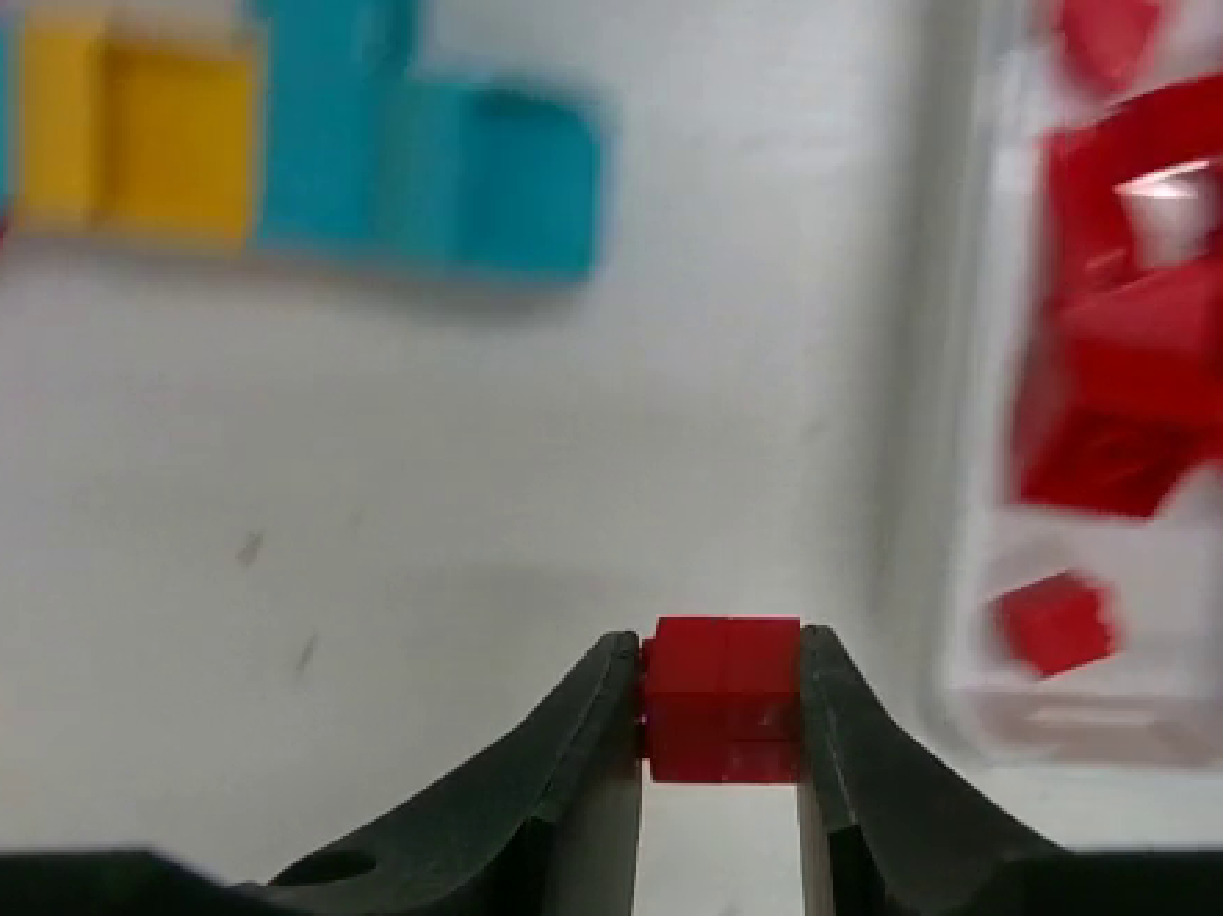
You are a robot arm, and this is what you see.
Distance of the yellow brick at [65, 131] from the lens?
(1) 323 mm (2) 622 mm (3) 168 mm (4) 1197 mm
3
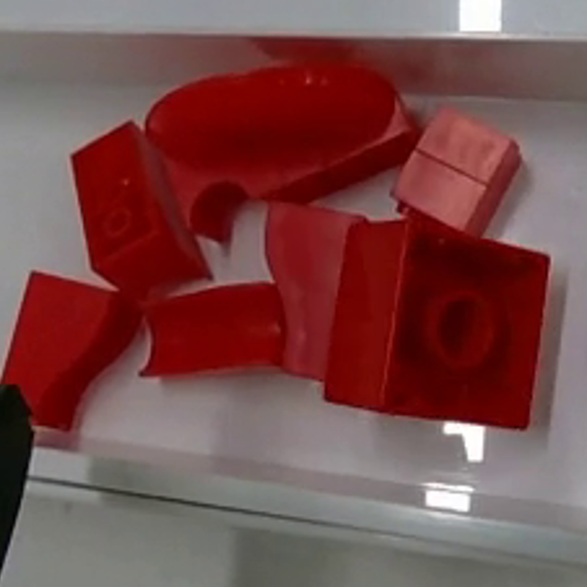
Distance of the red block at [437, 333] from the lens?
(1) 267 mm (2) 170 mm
2
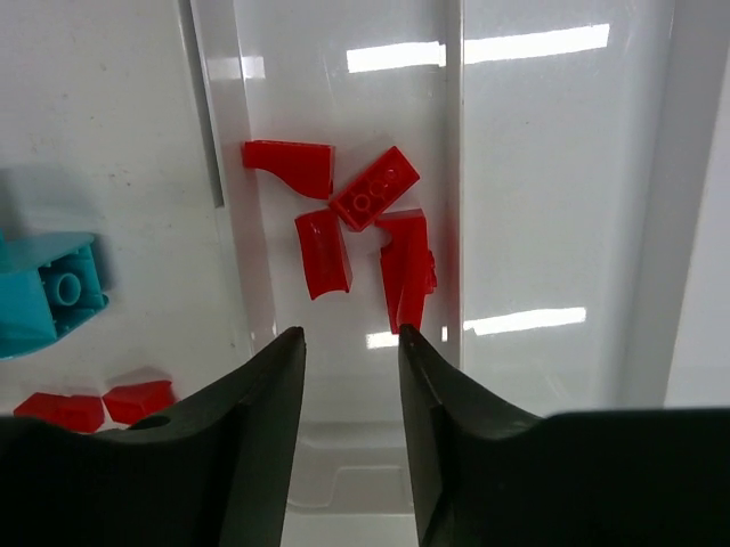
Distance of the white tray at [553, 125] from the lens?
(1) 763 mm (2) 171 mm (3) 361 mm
2
